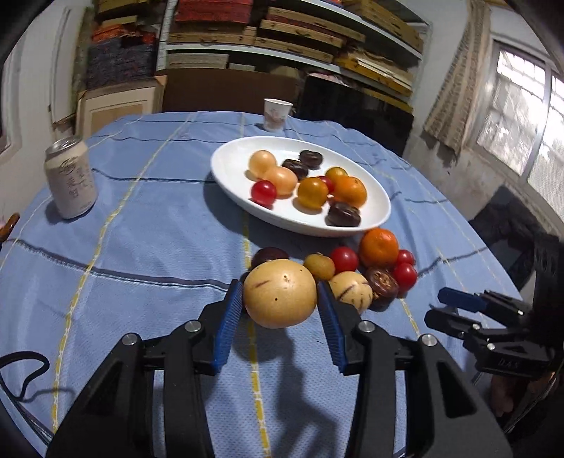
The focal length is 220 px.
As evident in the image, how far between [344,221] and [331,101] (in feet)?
4.310

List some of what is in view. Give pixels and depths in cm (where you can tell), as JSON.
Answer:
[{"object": "white dish", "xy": [233, 183]}, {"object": "tablecloth", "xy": [141, 246], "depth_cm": 17.9}, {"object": "pale yellow melon-like fruit", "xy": [279, 294], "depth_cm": 11.1}]

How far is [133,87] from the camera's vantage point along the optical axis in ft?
2.836

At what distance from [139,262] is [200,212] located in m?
0.093

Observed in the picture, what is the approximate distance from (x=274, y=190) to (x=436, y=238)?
298 millimetres

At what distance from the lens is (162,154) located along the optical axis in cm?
32.5

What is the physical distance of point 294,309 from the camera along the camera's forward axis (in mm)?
111

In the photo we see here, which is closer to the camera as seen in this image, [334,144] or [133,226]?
[133,226]

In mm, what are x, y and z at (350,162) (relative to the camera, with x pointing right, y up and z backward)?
(131, 128, -366)

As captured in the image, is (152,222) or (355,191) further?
(355,191)

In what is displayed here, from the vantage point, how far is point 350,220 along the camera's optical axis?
0.766ft

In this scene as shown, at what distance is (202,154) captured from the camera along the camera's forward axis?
0.347 metres

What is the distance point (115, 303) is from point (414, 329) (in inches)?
10.70

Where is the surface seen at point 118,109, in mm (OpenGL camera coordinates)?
(-976, 752, -891)

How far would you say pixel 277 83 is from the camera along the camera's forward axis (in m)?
1.144

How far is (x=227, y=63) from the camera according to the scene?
40.83 inches

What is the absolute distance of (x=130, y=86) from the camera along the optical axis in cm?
85.6

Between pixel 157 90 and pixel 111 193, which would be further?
pixel 157 90
